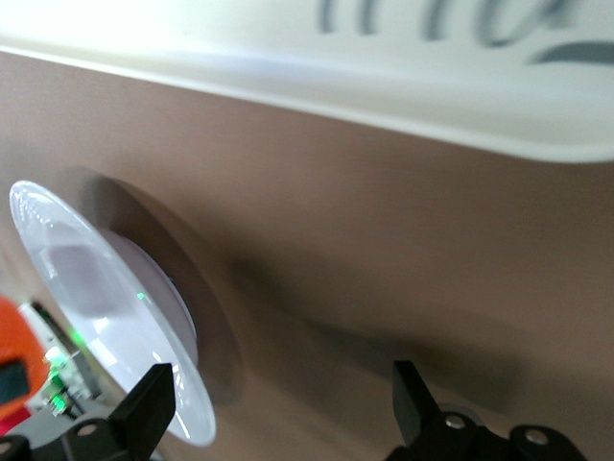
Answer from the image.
the plate at column 116, row 319 left-right relation to gripper	left
the plate at column 116, row 319 offset from fingertips along pointing direction	15.2 centimetres
